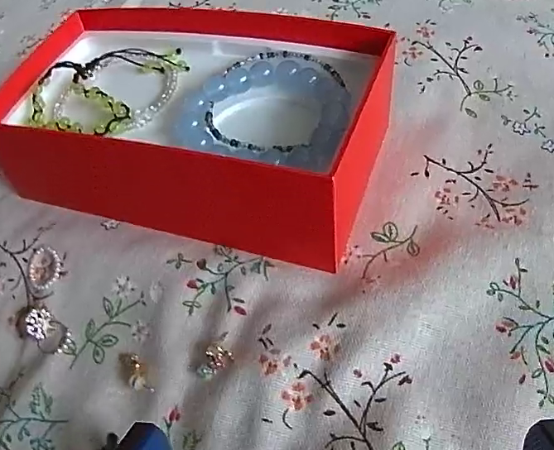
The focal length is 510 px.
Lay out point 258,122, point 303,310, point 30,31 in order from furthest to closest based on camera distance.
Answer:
point 30,31
point 258,122
point 303,310

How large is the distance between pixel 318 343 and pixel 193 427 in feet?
0.180

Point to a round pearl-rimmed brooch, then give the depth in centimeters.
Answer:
(44, 265), 22.2 centimeters

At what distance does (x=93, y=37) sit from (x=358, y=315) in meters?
0.207

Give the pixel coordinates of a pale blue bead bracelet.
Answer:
[263,115]

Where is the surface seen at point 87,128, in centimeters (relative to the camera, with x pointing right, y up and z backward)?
(-8.7, 4.5, -22.0)

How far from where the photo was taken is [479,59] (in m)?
0.264

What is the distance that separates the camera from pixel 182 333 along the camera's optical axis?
0.634 ft

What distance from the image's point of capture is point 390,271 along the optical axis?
194 millimetres

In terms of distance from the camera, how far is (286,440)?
6.44 inches

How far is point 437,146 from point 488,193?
3.6cm

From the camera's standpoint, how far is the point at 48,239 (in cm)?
22.9

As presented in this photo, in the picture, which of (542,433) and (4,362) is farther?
(4,362)

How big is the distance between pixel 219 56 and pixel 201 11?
2.5cm

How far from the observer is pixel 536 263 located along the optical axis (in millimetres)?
185

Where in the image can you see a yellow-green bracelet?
[98, 98]

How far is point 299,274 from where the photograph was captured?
20.3cm

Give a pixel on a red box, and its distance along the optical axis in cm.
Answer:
(180, 193), 19.5 cm

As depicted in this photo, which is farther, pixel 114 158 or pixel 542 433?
pixel 114 158

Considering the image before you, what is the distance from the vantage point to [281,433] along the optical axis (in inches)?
6.51

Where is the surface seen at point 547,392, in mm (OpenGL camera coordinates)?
(96, -58, -156)
